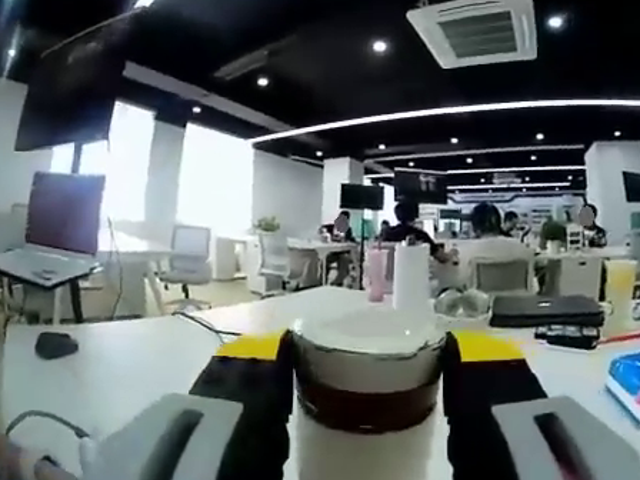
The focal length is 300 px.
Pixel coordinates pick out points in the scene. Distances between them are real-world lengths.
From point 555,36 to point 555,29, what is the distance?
0.381 ft

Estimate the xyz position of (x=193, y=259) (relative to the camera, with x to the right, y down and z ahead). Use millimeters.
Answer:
(-1279, 223, 2870)

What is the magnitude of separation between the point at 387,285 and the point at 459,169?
4.61 m

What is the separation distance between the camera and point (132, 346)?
489mm

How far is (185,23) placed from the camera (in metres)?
2.33

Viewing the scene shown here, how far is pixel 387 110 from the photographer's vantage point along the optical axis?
13.541ft

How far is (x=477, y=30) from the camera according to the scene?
1.72 metres

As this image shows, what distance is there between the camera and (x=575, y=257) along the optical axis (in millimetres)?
1882

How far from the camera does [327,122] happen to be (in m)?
4.64

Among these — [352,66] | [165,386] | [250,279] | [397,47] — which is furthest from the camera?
[250,279]

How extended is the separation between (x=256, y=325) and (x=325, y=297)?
0.40m

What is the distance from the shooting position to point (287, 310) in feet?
2.92

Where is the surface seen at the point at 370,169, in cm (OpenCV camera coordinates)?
(99.0, -138.9, 576.9)

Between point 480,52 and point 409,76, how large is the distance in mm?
1220

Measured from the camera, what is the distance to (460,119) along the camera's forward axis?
4.04 meters

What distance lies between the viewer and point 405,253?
801 mm

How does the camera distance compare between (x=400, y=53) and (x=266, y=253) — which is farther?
(x=266, y=253)

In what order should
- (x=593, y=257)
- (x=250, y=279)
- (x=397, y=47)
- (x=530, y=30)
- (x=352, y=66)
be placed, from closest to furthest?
(x=530, y=30) < (x=593, y=257) < (x=397, y=47) < (x=352, y=66) < (x=250, y=279)

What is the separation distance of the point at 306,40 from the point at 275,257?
2.42 m

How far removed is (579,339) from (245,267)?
4.37 metres

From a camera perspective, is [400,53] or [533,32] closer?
[533,32]

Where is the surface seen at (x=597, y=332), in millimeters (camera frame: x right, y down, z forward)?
(621, 250, 454)

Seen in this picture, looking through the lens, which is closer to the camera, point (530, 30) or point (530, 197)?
point (530, 30)
